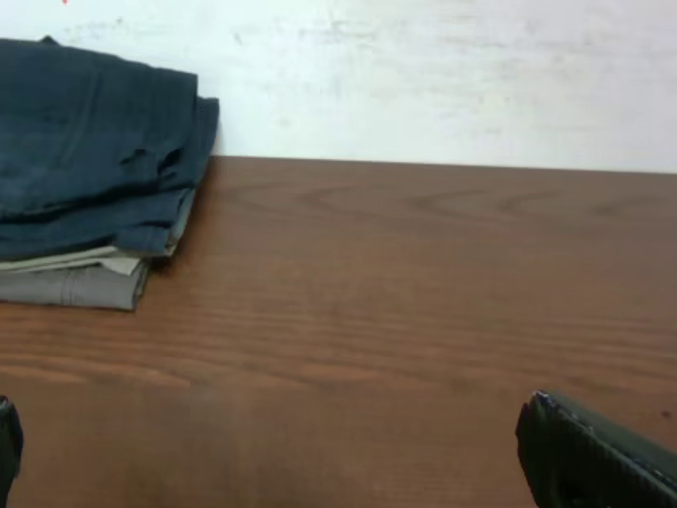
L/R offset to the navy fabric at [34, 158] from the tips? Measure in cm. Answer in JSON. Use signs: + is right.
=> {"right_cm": -18.3}
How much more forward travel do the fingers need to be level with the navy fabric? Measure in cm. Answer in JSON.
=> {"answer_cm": 31.9}
